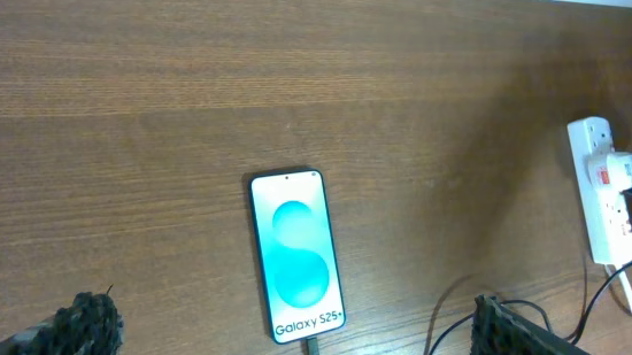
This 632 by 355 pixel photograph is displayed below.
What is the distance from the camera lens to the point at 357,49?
43.5 cm

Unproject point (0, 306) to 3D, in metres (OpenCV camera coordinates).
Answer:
(-0.240, 0.098, 0.269)

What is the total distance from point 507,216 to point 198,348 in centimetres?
40.0

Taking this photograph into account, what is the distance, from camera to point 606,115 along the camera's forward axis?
603 millimetres

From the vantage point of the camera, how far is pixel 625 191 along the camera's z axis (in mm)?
530

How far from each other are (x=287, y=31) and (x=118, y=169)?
0.223 metres

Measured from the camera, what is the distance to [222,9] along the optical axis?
1.240 feet

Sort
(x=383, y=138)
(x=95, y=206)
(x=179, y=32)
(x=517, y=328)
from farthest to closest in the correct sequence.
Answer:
(x=383, y=138) → (x=179, y=32) → (x=95, y=206) → (x=517, y=328)

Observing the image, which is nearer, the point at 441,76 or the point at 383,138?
the point at 383,138

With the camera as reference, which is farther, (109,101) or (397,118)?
(397,118)

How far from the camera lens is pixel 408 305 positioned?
40.8 cm

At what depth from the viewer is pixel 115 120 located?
32.2cm

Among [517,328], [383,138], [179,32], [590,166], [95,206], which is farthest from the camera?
[590,166]

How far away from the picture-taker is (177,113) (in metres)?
0.344

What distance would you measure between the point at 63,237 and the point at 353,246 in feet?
0.870

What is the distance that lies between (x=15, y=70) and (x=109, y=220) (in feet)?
0.474

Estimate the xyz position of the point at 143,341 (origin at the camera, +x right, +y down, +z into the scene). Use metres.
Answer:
(-0.145, 0.138, 0.303)

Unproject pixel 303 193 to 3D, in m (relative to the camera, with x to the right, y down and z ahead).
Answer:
(-0.012, 0.016, 0.369)

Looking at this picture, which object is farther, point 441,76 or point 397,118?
point 441,76

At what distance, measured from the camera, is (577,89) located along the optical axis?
58.5 centimetres

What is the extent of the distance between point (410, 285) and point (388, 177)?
0.122 metres

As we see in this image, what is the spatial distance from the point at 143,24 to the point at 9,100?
0.424 feet

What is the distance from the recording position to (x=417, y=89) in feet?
1.512
